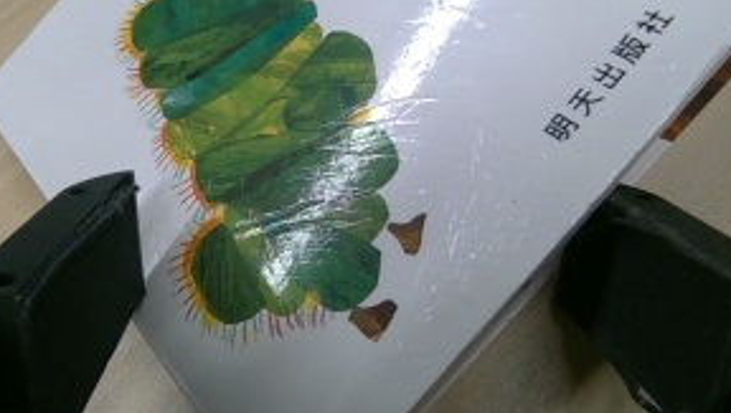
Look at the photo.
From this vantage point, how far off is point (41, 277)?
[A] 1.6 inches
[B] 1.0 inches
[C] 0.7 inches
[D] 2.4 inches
D
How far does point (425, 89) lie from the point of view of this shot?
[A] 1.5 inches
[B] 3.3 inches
B
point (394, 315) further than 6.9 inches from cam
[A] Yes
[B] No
B
